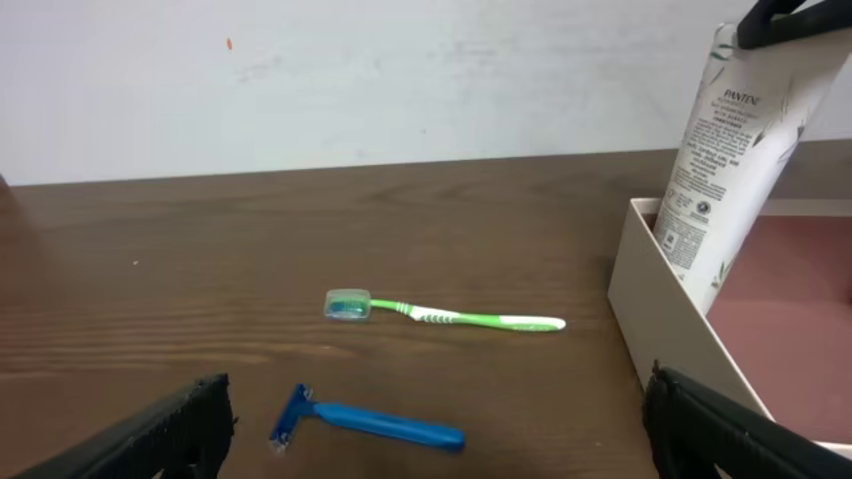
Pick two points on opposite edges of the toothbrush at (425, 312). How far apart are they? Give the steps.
Real span ≈ 18.6 cm
Endpoints: (326, 302), (564, 326)
Span in pixels = √((564 - 326)² + (326 - 302)²) = 239 px
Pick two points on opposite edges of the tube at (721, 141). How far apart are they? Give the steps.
Real span ≈ 5.6 cm
Endpoints: (688, 123), (779, 173)
Span in pixels = √((779 - 688)² + (173 - 123)²) = 104 px
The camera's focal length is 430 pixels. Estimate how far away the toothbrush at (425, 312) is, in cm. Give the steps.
Distance from the camera = focal length × real span / span in pixels = 430 × 18.6 / 239 = 33.5 cm
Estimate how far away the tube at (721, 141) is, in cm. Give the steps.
Distance from the camera = focal length × real span / span in pixels = 430 × 5.6 / 104 = 23.2 cm
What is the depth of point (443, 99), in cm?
55.8
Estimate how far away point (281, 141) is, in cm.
57.4
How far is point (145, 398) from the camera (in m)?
0.289
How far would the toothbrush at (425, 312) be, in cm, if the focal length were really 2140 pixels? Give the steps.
Distance from the camera = focal length × real span / span in pixels = 2140 × 18.6 / 239 = 166.5 cm
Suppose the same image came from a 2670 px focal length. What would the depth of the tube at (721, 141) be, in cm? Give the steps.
Distance from the camera = focal length × real span / span in pixels = 2670 × 5.6 / 104 = 143.8 cm
